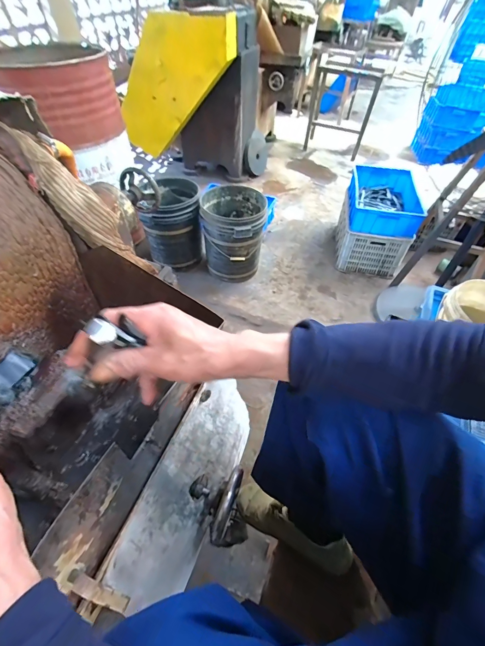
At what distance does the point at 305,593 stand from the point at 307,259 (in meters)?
1.797

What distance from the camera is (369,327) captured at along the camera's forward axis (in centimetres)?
30.9

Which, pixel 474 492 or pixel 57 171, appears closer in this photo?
pixel 474 492

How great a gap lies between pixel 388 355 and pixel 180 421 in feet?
1.045

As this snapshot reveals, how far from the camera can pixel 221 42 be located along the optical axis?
190.2cm

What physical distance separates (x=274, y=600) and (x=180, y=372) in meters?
0.654

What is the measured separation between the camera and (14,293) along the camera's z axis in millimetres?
460

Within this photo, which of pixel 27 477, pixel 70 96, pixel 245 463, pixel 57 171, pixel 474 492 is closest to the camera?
pixel 474 492

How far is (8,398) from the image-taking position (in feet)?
1.198

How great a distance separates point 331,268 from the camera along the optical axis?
2064 millimetres

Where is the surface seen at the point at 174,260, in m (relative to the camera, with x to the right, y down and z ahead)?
(-0.412, -0.382, 1.892)

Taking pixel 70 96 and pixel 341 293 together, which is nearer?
pixel 70 96

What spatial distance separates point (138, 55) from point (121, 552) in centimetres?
271.8

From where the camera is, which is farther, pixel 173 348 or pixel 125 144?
pixel 125 144

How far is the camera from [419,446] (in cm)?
33.1

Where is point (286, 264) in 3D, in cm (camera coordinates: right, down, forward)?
(29.4, -38.8, 205.9)

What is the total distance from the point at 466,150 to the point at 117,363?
49.71 inches

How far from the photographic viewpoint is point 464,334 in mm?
285

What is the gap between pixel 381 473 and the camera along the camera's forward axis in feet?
1.079

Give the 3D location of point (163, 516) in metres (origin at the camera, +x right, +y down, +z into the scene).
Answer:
(-0.114, 0.281, 0.452)

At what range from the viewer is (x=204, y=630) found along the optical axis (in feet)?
0.778

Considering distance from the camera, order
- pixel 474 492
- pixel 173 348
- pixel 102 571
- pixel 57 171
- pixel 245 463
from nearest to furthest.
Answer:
pixel 173 348, pixel 474 492, pixel 102 571, pixel 57 171, pixel 245 463

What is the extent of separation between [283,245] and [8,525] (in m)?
2.238
